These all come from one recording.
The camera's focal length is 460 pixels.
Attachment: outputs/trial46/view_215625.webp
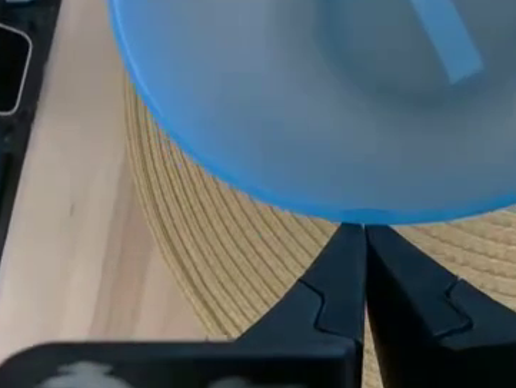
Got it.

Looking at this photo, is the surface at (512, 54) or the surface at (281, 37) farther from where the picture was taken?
surface at (281, 37)
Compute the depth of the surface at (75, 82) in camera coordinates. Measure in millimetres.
246
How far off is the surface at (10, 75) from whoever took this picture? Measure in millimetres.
243
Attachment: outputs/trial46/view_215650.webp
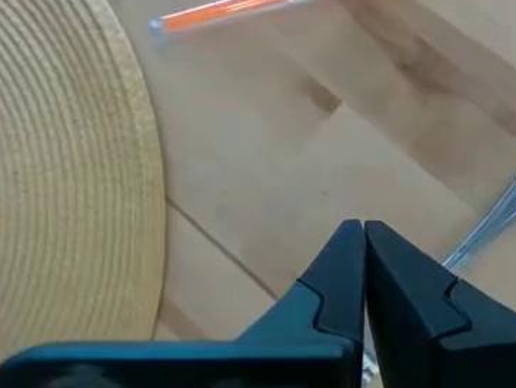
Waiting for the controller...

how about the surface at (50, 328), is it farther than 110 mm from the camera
yep
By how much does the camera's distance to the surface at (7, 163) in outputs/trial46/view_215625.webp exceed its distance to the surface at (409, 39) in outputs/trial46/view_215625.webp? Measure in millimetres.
105
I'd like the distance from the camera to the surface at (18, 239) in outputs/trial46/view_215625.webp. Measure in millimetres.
257
